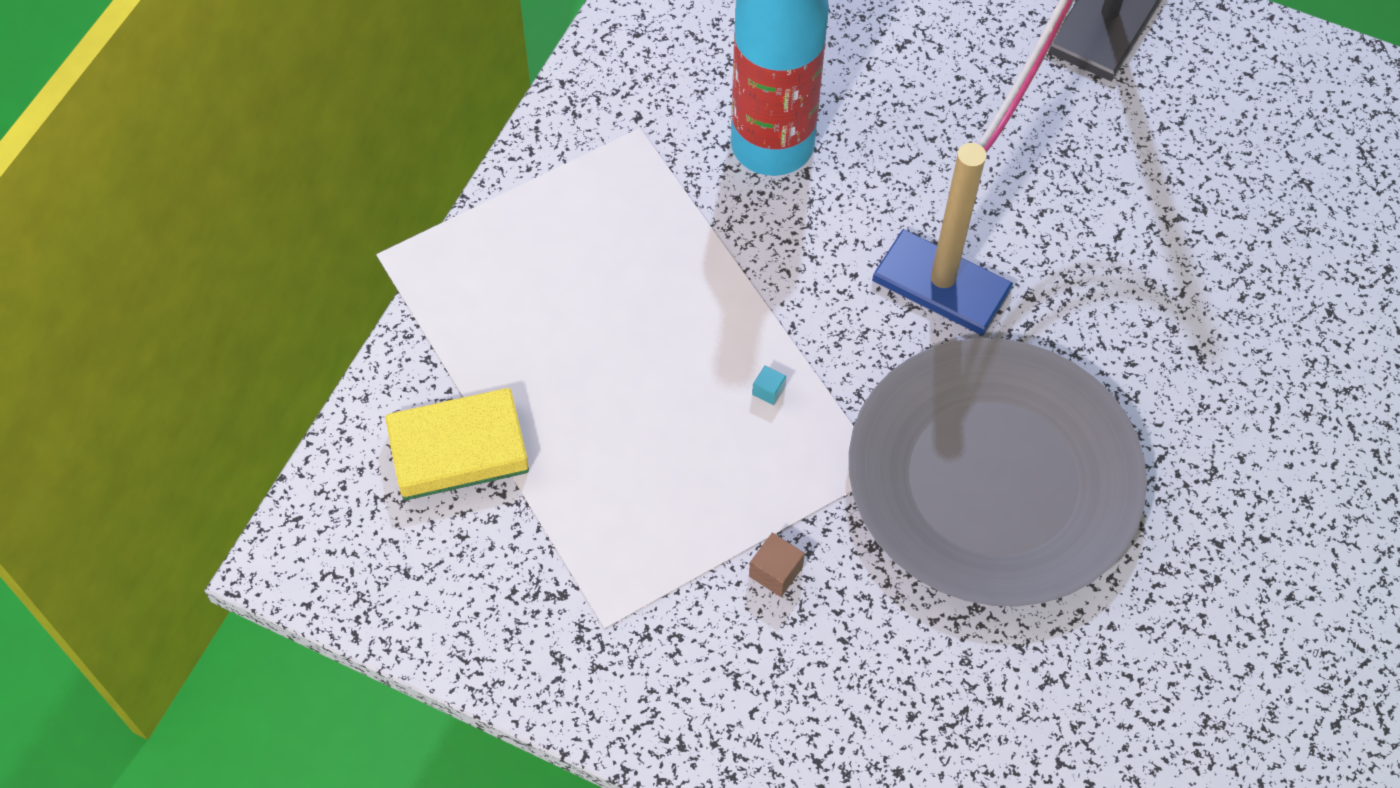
**Question:** Which is the far one, point (954, 536) or point (478, 122)?
**Answer:** point (478, 122)

**Question:** Can you tell how far the plate at pixel (997, 472) is from the camera in feet? Leave out the unit.
**Answer:** 4.9

**Question:** Of point (809, 31) and point (1287, 1), which is a longer way from the camera?
**Answer:** point (1287, 1)

**Question:** From the plate at pixel (997, 472), how far is the sponge at pixel (456, 444) in feet? Leave out the unit.
**Answer:** 1.4

**Question:** Measure how far the cube at pixel (769, 385) and point (1025, 197) are from each other. Report lengths in feet. Leave out the unit.
**Answer:** 1.0

